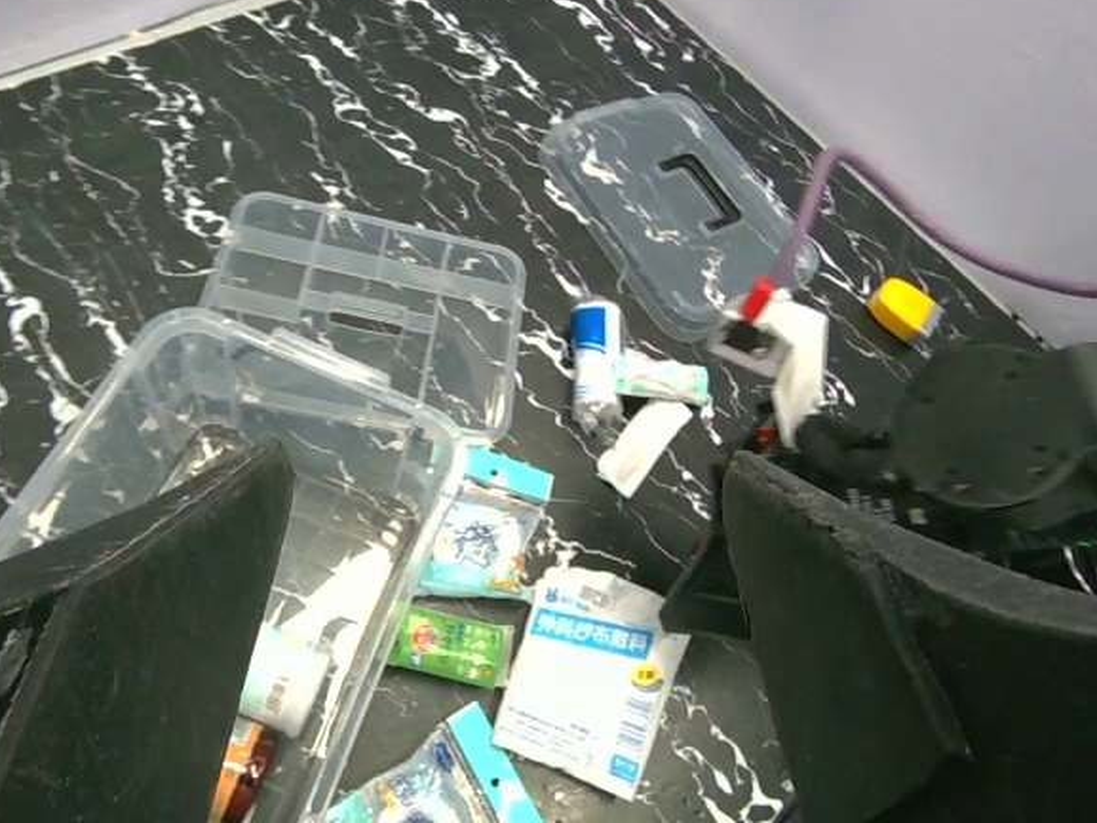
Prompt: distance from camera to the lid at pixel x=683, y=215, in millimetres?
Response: Its depth is about 635 millimetres.

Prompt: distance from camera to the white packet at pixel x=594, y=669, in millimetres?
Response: Its depth is about 424 millimetres.

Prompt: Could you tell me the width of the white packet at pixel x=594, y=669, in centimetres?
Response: 8.9 centimetres, roughly.

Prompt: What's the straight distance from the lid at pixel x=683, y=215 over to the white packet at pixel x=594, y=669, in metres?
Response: I'd say 0.382 metres.

